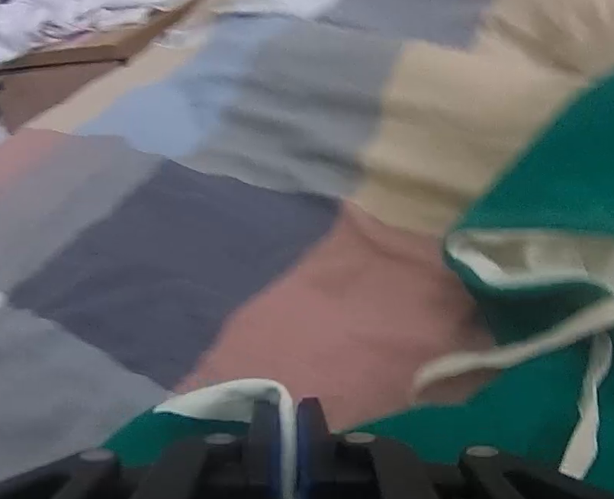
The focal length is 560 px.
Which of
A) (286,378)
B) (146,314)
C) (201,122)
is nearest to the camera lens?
(286,378)

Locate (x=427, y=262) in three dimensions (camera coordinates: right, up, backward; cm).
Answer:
(7.5, -0.7, -34.8)

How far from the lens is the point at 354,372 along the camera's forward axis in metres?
0.290

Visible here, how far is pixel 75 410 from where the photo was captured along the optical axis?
0.286m

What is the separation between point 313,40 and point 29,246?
1.039ft

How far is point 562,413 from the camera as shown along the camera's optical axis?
8.34 inches

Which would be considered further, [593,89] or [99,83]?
[99,83]

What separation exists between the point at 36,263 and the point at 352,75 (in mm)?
298

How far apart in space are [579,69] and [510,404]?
335mm

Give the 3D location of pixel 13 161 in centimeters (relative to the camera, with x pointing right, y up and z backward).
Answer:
(-31.2, 9.8, -54.4)

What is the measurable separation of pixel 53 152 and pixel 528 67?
1.476 feet

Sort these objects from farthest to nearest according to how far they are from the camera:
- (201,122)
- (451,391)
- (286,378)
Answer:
(201,122), (286,378), (451,391)

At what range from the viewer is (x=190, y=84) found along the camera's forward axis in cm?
59.4

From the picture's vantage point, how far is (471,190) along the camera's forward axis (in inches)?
14.82

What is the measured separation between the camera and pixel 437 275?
1.109 ft

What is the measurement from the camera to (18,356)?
32.1cm

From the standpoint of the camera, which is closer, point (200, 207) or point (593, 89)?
point (593, 89)

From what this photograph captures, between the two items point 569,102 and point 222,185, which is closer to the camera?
point 569,102

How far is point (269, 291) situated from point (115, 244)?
131 mm

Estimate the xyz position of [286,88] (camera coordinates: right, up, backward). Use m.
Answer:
(-0.018, 0.147, -0.504)

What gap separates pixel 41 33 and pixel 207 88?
531 millimetres

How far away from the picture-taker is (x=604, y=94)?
1.037 ft

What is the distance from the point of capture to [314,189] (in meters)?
0.425
